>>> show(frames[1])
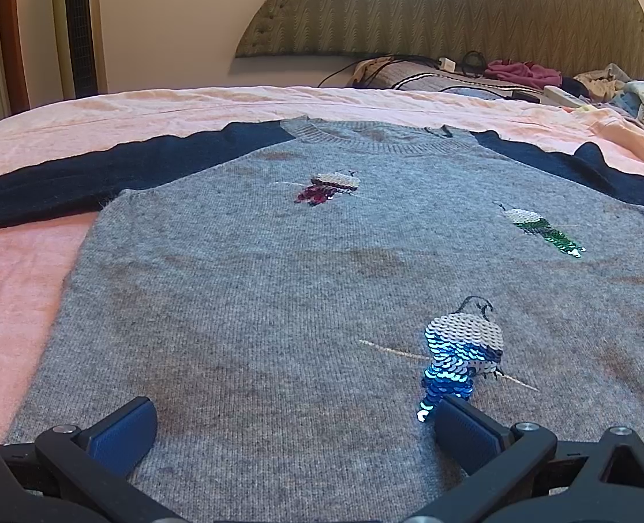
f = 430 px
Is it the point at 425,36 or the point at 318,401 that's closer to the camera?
point at 318,401

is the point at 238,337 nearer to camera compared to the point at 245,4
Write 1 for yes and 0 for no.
1

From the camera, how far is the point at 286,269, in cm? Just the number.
21.0

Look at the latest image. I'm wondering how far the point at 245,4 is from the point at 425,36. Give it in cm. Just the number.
59.0

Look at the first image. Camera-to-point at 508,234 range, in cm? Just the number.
26.0

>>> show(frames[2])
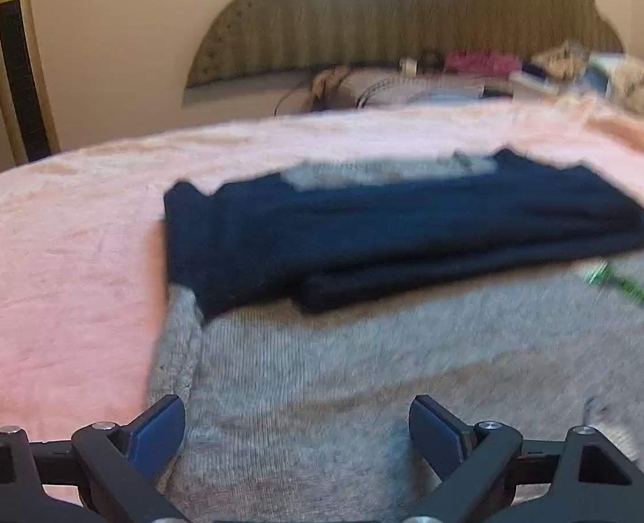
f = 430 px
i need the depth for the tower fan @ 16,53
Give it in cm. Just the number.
76.0

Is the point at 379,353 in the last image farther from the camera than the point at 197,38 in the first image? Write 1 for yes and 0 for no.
0

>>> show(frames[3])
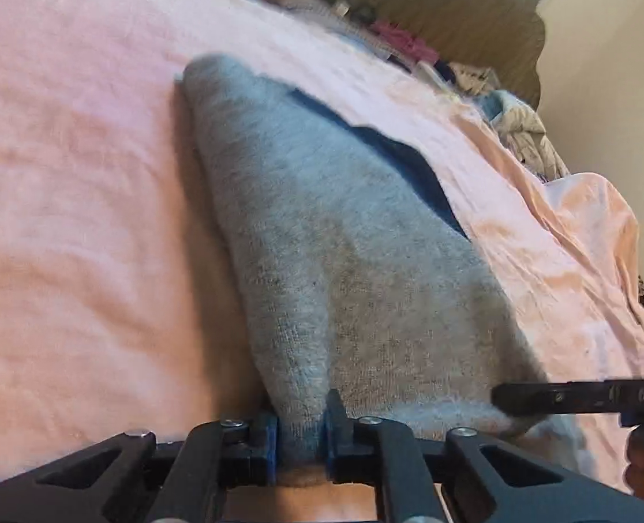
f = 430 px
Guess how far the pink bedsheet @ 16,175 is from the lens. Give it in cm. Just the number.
14.5

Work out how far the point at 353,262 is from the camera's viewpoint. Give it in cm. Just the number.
18.5

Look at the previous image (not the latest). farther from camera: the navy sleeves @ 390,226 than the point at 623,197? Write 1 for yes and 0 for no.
0

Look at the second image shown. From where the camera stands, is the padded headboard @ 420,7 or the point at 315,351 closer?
point at 315,351

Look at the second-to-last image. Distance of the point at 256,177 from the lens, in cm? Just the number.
37.6

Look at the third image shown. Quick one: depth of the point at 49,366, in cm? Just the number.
11.1

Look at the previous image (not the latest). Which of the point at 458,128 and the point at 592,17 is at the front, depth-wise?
point at 458,128

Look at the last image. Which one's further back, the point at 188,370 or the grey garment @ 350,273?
grey garment @ 350,273

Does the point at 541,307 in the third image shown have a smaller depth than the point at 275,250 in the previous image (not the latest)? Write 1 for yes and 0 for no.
0

